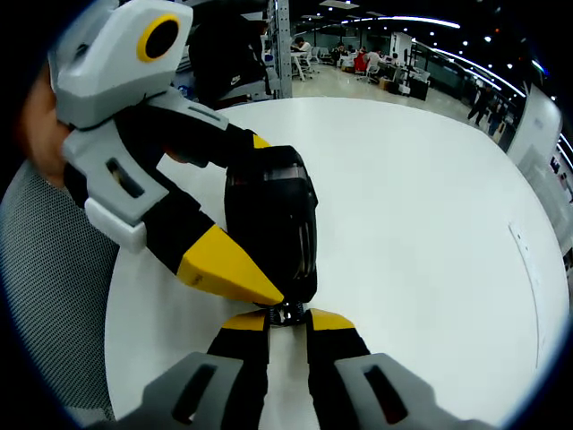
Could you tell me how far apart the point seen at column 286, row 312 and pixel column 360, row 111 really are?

40.8 cm

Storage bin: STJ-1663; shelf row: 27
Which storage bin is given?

The storage bin given is STJ-1663.

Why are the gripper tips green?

They aren't green; the gripper tips are yellow.

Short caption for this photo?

Grippers holding a black object

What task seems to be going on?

Yellow-tipped grippers seem to be handling a black object over a white table.

